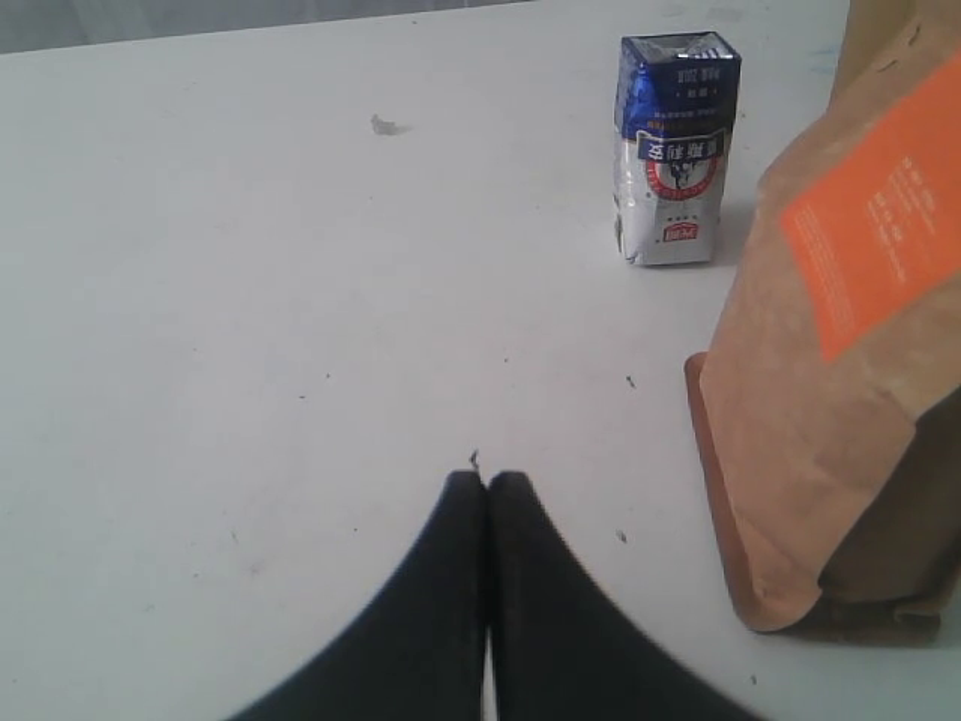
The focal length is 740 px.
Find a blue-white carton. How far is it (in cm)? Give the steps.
Location: (676, 150)
Edges: (660, 264), (683, 34)
Apparent size = √((683 - 660)² + (264 - 34)²) = 231 px
Real size ≈ 10.4 cm
Depth = focal length · real size / apparent size = 740 · 10.4 / 231 = 33.3 cm
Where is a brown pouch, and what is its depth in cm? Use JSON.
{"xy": [856, 346], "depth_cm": 17.4}
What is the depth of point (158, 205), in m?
0.441
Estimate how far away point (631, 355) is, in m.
0.322
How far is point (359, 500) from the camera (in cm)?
27.1
